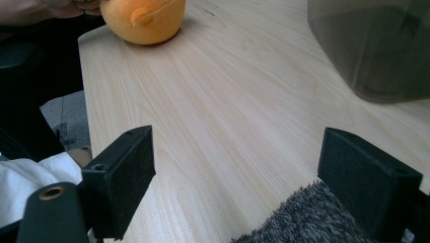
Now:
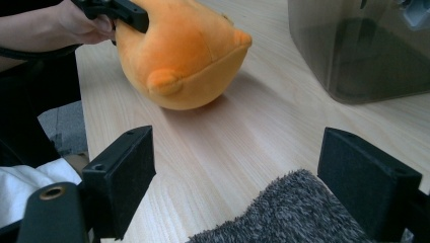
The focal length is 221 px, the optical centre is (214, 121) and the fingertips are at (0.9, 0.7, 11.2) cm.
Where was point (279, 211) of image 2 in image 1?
[305, 228]
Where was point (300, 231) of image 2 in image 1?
out of view
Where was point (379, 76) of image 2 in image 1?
[417, 72]
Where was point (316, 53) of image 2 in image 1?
[341, 44]
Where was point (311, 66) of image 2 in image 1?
[333, 59]
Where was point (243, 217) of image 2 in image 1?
[262, 230]
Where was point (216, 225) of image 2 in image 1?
[231, 238]
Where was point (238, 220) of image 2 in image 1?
[256, 234]
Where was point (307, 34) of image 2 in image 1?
[330, 23]
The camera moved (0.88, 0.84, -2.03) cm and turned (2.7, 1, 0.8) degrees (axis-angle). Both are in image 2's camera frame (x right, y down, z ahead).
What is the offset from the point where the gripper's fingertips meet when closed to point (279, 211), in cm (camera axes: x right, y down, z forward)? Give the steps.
Same point in image 1: (305, 228)
Lens distortion: small
Corrected for the turn = (305, 228) rotated by (-2.7, -1, -0.8) degrees = (304, 239)
Disparity in y = 239 − 211 = 28 px
Pixels from centre = 239 − 121 = 118 px
Depth = (focal length × move down − pixels from centre × move ahead) ÷ disparity = (221 × 0.84 − 118 × (-2.03)) ÷ 28 = (185.64 − (-239.54)) ÷ 28 = 425.18 ÷ 28 = 15.2 cm
Right of the camera = (x − centre x) × depth ÷ focal length = (279 − 214) × 15.2 ÷ 221 = 4.5 cm
Down from the camera = (y − centre y) × depth ÷ focal length = (211 − 121) × 15.2 ÷ 221 = 6.2 cm
From the fingertips = (right, down, depth) − fingertips = (4.5, 6.2, 15.2) − (0.9, 0.7, 11.2) = (3.6, 5.5, 4.0) cm
Between the fingers? no
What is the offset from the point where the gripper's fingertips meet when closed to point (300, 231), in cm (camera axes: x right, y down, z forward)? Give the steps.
Same point in image 1: out of view, so can't triangulate
Estimated depth ≈ 13.7 cm
Right of the camera = (x − centre x) × depth ÷ focal length = (300 − 214) × 13.7 ÷ 221 = 5.3 cm
Down from the camera = (y − centre y) × depth ÷ focal length = (231 − 121) × 13.7 ÷ 221 = 6.8 cm
From the fingertips = (right, down, depth) − fingertips = (5.3, 6.8, 13.7) − (0.9, 0.7, 11.2) = (4.4, 6.1, 2.5) cm
Between the fingers? no
